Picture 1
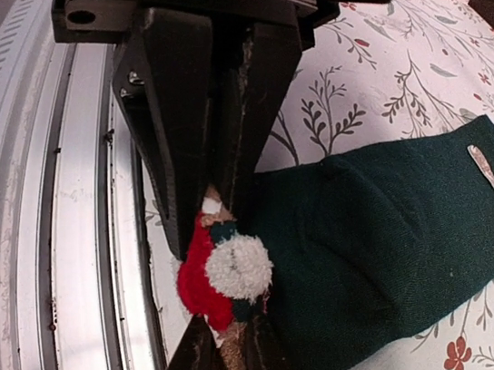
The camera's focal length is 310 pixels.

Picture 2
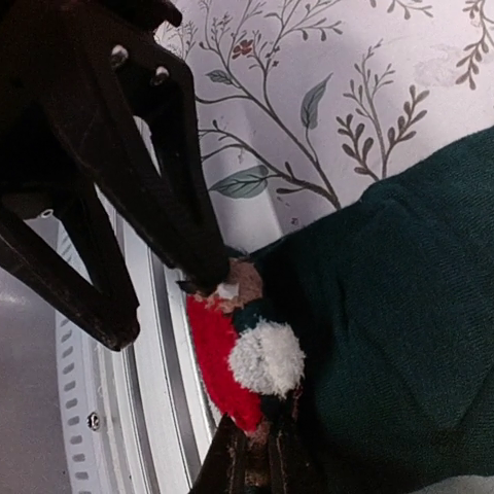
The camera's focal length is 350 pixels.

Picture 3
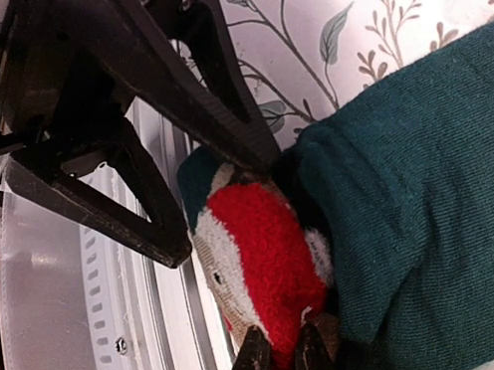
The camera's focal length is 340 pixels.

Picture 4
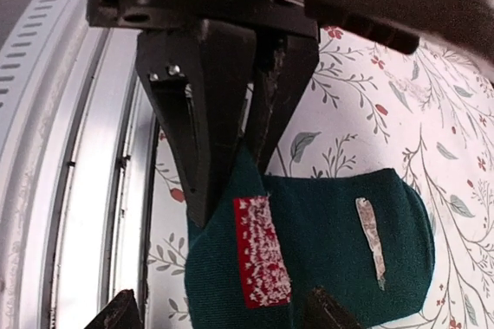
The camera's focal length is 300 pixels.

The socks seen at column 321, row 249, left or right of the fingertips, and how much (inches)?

right: 2.0

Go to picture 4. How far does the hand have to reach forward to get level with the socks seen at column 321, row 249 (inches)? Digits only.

1.6

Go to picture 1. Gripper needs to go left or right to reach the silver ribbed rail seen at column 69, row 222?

left

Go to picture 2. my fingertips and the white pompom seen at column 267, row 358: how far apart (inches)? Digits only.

1.1

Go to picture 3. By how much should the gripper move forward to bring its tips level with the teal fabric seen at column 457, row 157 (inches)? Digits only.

0.5

